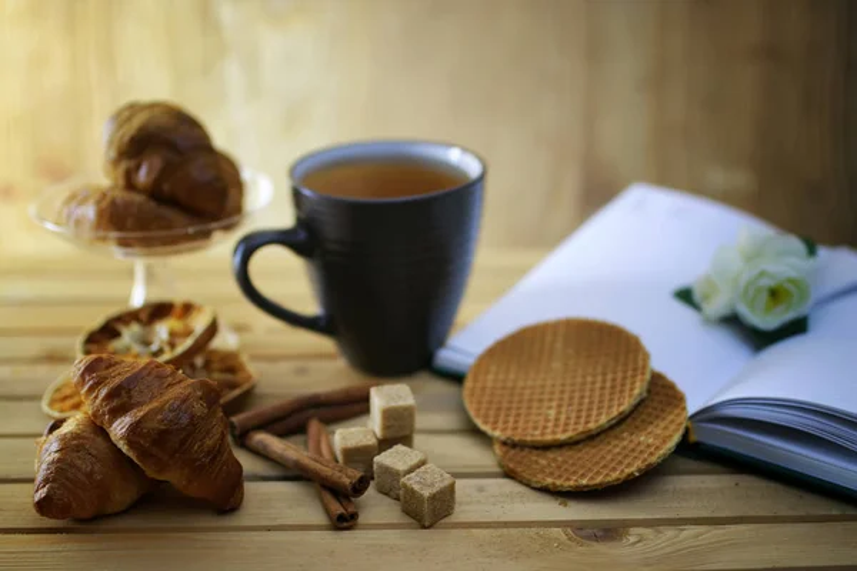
* **depth of the white book page near (630, 287):** 29.2 inches
* **the croissant near (164, 424) depth (from camera):** 22.4 inches
* **point-to-point distance the white book page near (630, 287)–the black ceramic mug near (379, 256):** 5.8 inches
